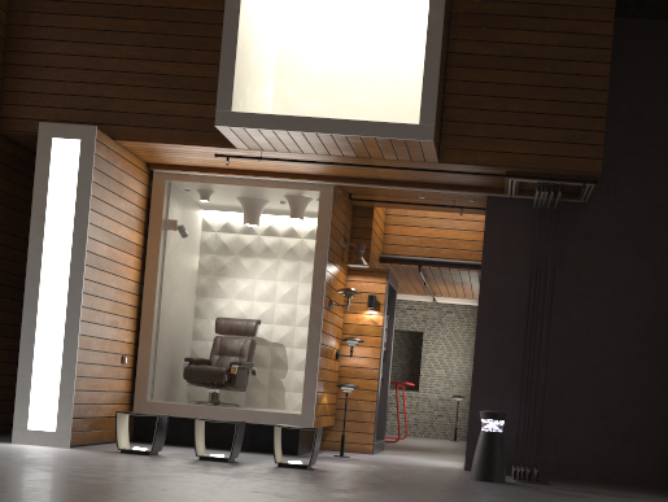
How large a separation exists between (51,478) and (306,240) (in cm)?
696

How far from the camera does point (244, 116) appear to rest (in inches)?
423

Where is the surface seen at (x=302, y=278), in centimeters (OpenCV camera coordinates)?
(-38, 34, 1442)

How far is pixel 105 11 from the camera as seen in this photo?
39.5 feet

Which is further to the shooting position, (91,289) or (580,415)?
(580,415)

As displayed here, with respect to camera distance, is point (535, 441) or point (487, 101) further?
point (535, 441)

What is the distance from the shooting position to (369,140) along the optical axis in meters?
10.7

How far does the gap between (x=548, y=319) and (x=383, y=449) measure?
4430mm

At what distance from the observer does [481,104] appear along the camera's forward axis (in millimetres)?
11406

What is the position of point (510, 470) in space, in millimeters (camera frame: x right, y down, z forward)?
(1918, 2377, 12266)

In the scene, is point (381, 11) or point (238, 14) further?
point (381, 11)

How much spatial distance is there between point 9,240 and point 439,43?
5.01m

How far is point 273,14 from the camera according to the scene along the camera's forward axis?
1228 centimetres

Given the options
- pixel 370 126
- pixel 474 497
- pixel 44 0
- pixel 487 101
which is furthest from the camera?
pixel 44 0

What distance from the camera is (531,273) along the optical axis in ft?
37.3

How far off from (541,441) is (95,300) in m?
4.91

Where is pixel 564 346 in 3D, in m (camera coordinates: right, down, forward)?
(2.51, 1.03, 12.36)

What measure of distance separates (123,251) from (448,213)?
200 inches

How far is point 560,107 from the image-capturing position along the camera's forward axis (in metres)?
11.3

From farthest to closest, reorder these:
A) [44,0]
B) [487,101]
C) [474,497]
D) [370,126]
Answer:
[44,0] → [487,101] → [370,126] → [474,497]

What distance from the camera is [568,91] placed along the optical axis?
11308 millimetres

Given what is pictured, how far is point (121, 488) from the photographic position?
7558 mm

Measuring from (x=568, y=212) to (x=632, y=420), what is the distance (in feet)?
7.82
